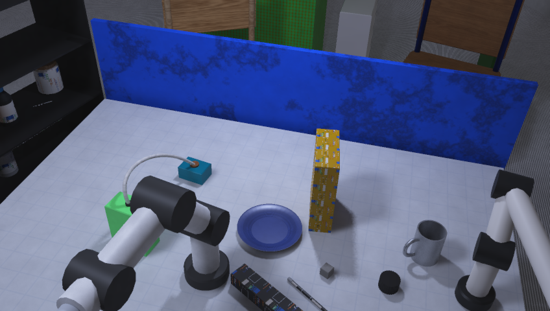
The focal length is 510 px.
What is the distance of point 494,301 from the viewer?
1.156 meters

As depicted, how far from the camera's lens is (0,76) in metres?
1.519

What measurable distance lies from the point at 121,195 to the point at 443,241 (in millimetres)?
759

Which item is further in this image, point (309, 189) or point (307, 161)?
point (307, 161)

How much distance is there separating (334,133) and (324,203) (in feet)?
0.581

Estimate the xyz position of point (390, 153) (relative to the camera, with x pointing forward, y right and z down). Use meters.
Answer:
(1.576, 0.355, -0.007)

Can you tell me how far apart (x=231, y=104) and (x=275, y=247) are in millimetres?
606

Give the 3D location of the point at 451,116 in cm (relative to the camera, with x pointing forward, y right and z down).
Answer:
(150.7, 51.9, -11.4)

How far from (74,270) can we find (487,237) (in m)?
0.793

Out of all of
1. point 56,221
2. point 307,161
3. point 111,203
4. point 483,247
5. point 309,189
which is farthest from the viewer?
point 307,161

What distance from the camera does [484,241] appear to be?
1.044 meters

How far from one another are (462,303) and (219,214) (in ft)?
1.891

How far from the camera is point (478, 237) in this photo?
107.9 cm

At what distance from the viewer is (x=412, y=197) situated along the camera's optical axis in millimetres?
1421

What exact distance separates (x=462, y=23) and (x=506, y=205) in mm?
1557

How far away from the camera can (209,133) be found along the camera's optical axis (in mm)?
1629

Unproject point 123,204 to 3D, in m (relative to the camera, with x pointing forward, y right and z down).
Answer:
(1.177, -0.349, 0.113)

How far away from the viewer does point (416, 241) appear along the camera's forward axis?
119.3 centimetres

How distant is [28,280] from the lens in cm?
116.1

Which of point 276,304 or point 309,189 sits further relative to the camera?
point 309,189

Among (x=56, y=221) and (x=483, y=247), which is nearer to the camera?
(x=483, y=247)

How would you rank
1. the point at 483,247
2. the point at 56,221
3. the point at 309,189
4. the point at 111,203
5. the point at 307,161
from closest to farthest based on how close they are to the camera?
the point at 483,247, the point at 111,203, the point at 56,221, the point at 309,189, the point at 307,161

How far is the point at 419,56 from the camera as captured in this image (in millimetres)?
2514
